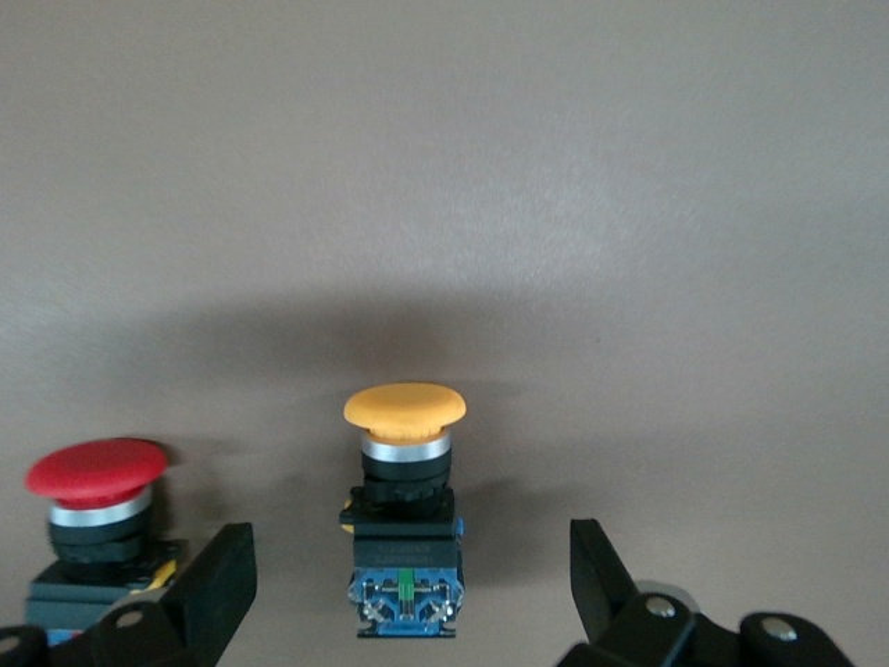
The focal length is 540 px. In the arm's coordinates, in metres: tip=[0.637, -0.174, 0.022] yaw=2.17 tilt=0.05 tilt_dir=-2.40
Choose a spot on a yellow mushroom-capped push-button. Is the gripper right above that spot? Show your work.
Yellow mushroom-capped push-button: pixel (402, 509)
Going straight down, the gripper lands at: (414, 517)
Offset right in the picture ≈ -0.003 m
Offset up in the picture ≈ 0.002 m
Picture right, in the arm's axes = (cos(yaw), sin(yaw)) = (cos(2.17), sin(2.17)) = (-0.564, 0.826)
Picture up, in the arm's axes = (-sin(yaw), cos(yaw)) = (-0.826, -0.564)
Move = offset right · picture right + offset up · picture up = -0.003 · (-0.564, 0.826) + 0.002 · (-0.826, -0.564) = (0.000, -0.004) m
Goal = tip + move = (0.637, -0.174) + (0.000, -0.004) = (0.637, -0.178) m
Length of the move = √(0.000² + (-0.004)²) = 0.004 m
Lined up (within 0.02 m)? 0.004 < 0.02, so yes
